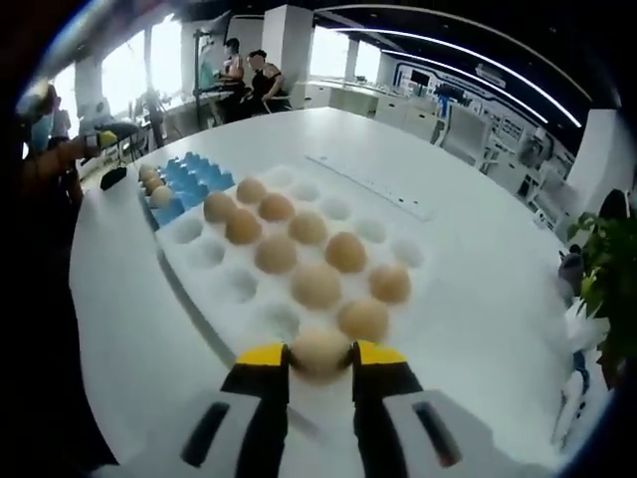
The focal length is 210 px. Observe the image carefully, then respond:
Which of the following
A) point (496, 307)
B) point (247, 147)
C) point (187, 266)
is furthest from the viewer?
point (247, 147)

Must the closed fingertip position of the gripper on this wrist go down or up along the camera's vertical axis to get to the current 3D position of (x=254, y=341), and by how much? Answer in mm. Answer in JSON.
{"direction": "down", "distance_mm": 20}

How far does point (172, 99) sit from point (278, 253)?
3173 mm

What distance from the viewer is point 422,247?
240 mm

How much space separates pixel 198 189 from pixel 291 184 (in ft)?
0.483

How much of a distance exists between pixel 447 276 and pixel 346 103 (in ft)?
11.328

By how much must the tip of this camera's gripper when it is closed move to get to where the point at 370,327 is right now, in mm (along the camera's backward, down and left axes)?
(-19, 7, -25)

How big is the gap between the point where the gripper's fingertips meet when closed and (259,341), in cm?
6.7

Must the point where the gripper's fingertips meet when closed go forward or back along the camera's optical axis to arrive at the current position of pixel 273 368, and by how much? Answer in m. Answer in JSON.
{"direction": "back", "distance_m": 0.052}

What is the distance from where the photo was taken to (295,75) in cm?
160.1

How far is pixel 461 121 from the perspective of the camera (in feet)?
4.026

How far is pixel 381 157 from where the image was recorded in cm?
49.9

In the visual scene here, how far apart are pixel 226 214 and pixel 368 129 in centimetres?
68.4

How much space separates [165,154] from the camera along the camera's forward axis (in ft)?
1.448

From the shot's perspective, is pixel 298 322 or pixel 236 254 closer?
pixel 298 322

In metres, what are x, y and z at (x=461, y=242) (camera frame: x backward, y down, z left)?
(-0.304, -0.005, -0.240)

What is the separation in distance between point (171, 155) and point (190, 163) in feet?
0.622

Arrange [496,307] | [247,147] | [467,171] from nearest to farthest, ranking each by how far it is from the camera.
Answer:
[496,307] < [247,147] < [467,171]

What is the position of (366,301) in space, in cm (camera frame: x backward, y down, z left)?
(-16.3, 4.6, -3.6)

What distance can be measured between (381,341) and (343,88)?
3.464 meters

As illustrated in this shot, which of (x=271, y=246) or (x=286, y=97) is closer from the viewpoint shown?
(x=271, y=246)

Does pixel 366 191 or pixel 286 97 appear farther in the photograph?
pixel 286 97

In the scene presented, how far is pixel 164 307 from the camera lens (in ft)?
0.570

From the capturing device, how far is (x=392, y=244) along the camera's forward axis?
9.30 inches

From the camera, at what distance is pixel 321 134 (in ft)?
1.891

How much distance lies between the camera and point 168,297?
0.600ft

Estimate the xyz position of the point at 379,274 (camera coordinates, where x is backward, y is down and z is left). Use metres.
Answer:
(-0.187, 0.027, -0.053)
